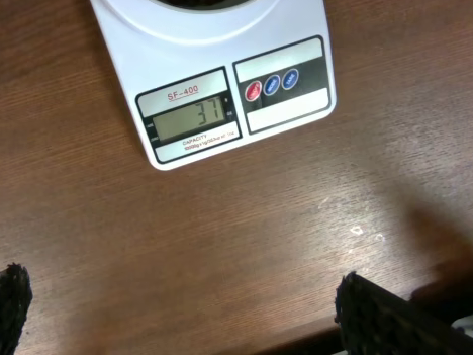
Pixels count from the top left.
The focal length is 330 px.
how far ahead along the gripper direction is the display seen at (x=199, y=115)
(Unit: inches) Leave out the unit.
6.6
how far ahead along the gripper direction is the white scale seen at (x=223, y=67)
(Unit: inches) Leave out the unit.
6.8
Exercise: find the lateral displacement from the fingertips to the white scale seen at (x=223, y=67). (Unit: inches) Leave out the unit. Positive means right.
+1.0
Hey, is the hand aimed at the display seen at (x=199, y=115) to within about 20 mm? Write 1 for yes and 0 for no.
1
